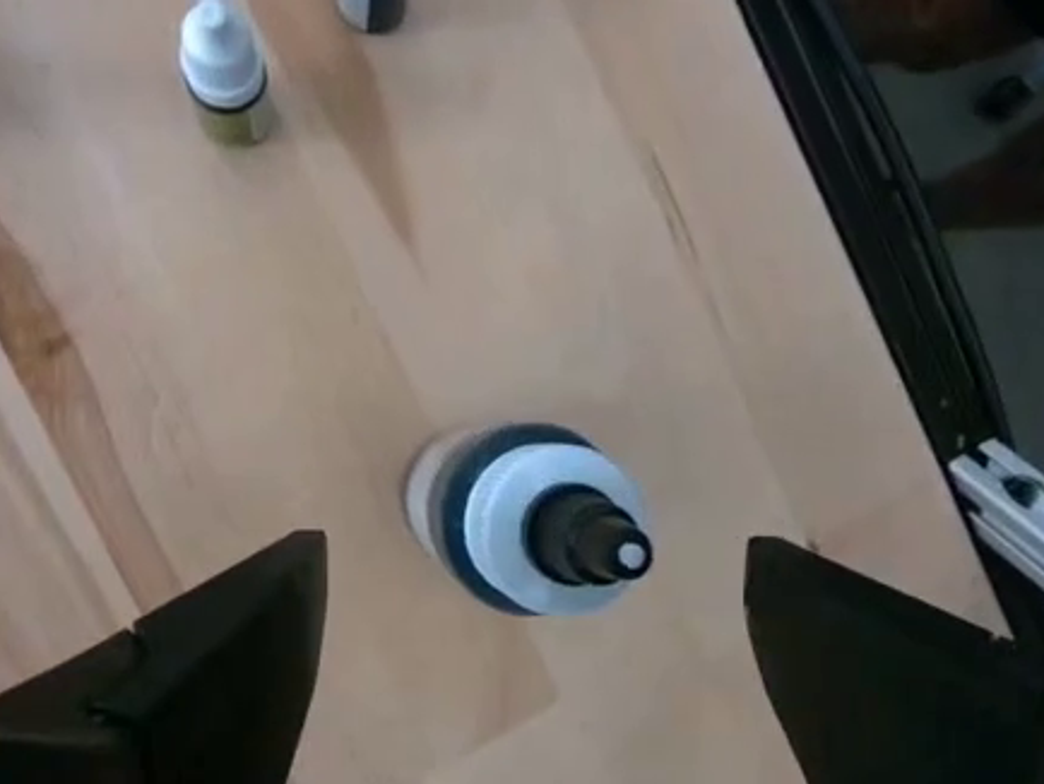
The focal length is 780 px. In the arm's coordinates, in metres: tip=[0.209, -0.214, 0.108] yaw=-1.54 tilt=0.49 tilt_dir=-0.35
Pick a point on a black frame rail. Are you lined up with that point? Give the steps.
Black frame rail: at (910, 313)
Where the gripper would land: (446, 549)
Error right in the picture ≈ 0.138 m
Error up in the picture ≈ 0.069 m
Picture right, in the arm's axes = (cos(yaw), sin(yaw)) = (cos(-1.54), sin(-1.54)) = (0.031, -1.000)
Picture up, in the arm's axes = (-sin(yaw), cos(yaw)) = (1.000, 0.031)
Move = error right × picture right + error up × picture up = 0.138 × (0.031, -1.000) + 0.069 × (1.000, 0.031) = (0.073, -0.136) m
Target = tip + move = (0.209, -0.214) + (0.073, -0.136) = (0.282, -0.350) m
Length of the move = √(0.073² + (-0.136)²) = 0.154 m
Lined up (within 0.02 m)? 0.154 ≥ 0.02, so no
